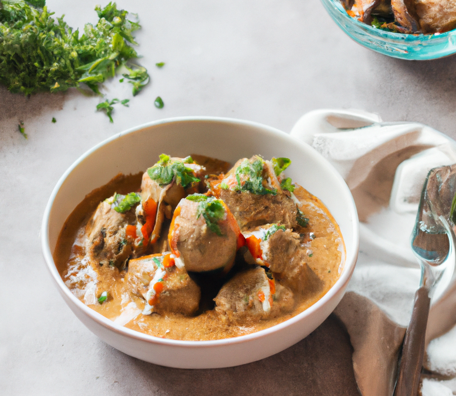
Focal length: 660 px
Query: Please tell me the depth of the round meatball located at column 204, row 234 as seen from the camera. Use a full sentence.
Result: In camera coordinates, the round meatball located at column 204, row 234 has a depth of 33.3 centimetres.
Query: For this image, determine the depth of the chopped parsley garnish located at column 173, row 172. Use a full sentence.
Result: Seen from the camera, the chopped parsley garnish located at column 173, row 172 lies at a depth of 37.3 centimetres.
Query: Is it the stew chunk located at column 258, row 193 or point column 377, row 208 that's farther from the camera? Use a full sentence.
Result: Looking at the stew chunk located at column 258, row 193 and point column 377, row 208, the one further back is point column 377, row 208.
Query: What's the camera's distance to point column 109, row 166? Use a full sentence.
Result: Point column 109, row 166 appears at a camera distance of 41.1 centimetres.
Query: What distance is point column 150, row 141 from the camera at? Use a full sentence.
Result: From the viewpoint of this photo, point column 150, row 141 is 41.8 centimetres away.
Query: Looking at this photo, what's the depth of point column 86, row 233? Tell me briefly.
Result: Point column 86, row 233 sits 39.0 centimetres from the camera.
